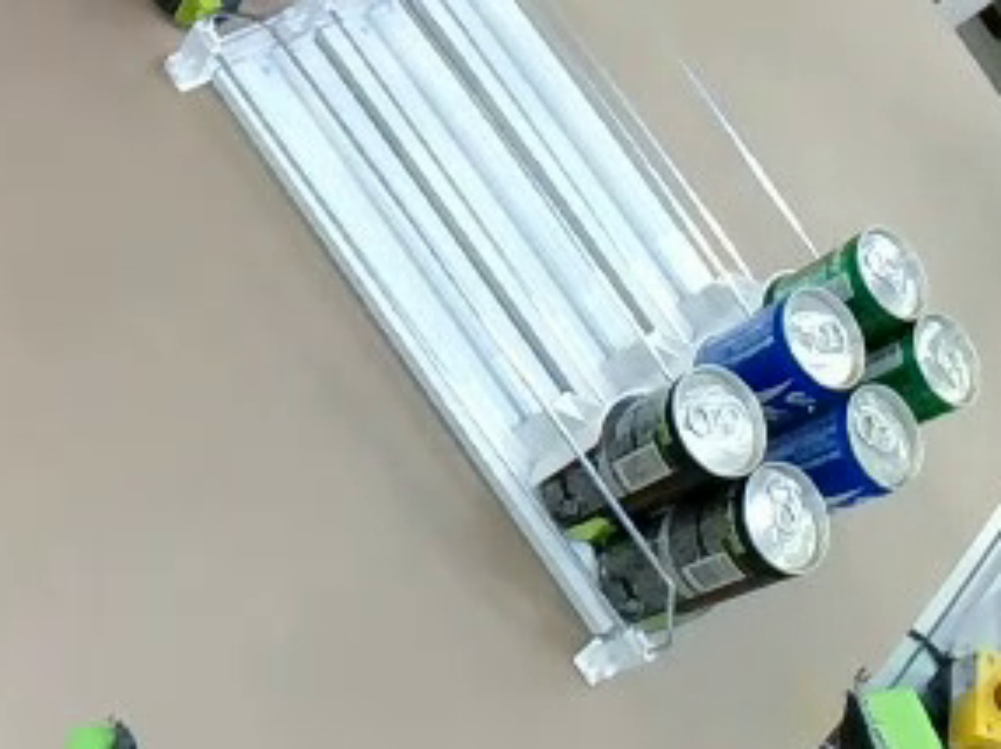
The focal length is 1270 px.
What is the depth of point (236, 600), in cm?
54.6
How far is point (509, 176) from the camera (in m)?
0.693
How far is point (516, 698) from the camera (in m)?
0.592
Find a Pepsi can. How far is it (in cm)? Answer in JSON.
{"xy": [799, 355], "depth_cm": 55.6}
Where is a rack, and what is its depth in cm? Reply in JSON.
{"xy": [495, 197], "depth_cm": 68.5}
